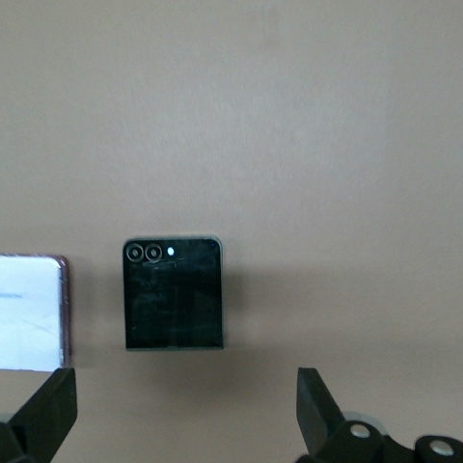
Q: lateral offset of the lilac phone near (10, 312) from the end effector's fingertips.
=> 13.5 cm left
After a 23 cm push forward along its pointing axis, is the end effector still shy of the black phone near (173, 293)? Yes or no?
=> no
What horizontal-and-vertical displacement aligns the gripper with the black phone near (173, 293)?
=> 1.6 cm left, 1.2 cm up
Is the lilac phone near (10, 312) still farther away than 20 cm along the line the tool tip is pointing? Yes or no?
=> no
